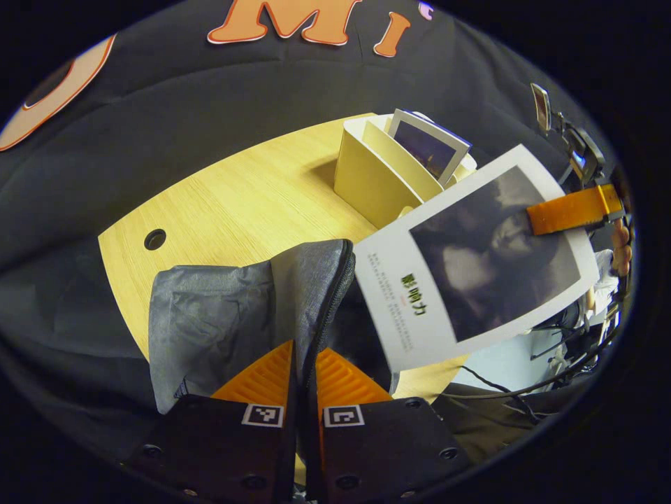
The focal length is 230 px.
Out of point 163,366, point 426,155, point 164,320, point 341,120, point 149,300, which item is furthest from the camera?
point 341,120

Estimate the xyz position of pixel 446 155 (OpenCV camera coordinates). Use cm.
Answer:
(22.7, -21.3, 36.5)

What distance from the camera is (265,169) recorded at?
1.680 feet

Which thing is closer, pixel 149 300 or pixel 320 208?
pixel 149 300

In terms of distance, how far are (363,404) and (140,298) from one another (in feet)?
1.438

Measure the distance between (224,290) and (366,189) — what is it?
0.336 m

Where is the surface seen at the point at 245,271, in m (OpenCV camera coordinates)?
(-0.144, 0.037, 0.339)

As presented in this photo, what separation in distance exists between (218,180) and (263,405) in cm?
55.1

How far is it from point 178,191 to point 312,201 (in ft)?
1.096

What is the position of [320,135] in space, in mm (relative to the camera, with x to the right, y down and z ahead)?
(-33, -430, 639)

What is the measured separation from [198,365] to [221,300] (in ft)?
0.401

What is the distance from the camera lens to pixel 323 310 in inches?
5.37

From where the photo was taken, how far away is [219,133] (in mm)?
413

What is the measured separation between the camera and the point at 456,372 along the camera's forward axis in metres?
0.341

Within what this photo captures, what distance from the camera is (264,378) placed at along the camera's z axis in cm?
8.9

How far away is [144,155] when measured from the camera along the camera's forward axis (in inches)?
11.55

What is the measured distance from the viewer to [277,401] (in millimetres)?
72

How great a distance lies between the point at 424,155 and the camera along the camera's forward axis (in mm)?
400

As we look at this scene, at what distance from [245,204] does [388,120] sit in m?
0.406

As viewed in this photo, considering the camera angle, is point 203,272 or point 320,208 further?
point 320,208

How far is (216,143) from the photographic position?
1.432 feet

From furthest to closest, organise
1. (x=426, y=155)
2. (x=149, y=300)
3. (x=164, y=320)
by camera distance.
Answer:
(x=426, y=155) > (x=149, y=300) > (x=164, y=320)

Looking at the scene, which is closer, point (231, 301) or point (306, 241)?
point (231, 301)
